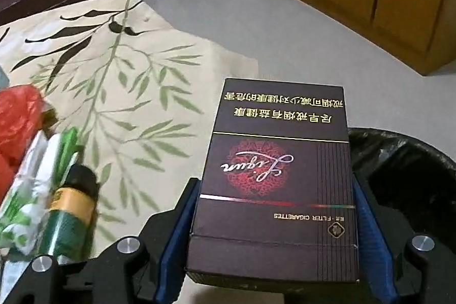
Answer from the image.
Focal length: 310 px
Is the dark maroon cigarette box small enough across to fit a 10 centimetres opening?
Answer: Yes.
What's the depth of the dark maroon cigarette box in this frame? [cm] Roughly is fine.
Answer: About 10 centimetres.
